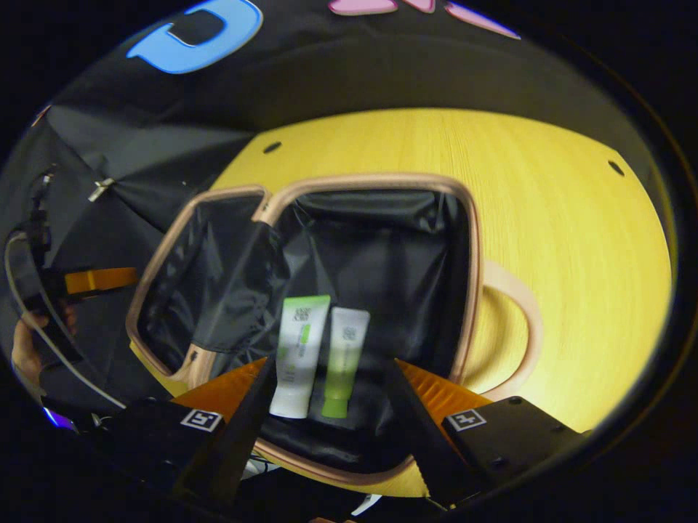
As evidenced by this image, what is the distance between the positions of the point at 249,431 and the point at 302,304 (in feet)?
0.615

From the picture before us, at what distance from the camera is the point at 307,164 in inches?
17.30

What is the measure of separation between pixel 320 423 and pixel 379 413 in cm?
6.5

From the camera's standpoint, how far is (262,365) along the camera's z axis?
12.6 centimetres

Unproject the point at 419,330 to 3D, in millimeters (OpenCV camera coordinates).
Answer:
(71, 76, 211)

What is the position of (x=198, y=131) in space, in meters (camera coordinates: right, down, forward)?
(-0.454, -0.476, 0.504)

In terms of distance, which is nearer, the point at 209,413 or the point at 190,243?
the point at 209,413

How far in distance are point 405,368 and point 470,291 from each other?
7.5 centimetres

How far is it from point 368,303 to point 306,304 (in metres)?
0.068

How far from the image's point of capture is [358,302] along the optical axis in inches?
9.74

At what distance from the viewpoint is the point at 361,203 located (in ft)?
0.844

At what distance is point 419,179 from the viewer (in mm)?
216

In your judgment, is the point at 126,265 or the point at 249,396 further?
the point at 126,265

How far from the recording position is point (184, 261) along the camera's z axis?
32.0cm

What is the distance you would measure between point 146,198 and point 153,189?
0.130ft

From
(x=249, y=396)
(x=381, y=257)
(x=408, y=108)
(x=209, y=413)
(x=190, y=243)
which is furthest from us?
(x=408, y=108)

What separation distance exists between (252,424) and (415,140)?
49.2 centimetres

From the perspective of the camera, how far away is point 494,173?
29.5 cm

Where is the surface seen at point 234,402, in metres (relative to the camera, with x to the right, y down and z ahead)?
(-0.049, 0.071, 0.075)

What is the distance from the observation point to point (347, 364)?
20.7cm

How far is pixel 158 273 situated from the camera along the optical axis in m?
0.312

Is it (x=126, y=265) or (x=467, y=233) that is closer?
(x=467, y=233)

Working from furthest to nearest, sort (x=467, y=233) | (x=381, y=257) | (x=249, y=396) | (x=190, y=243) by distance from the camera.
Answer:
1. (x=190, y=243)
2. (x=381, y=257)
3. (x=467, y=233)
4. (x=249, y=396)
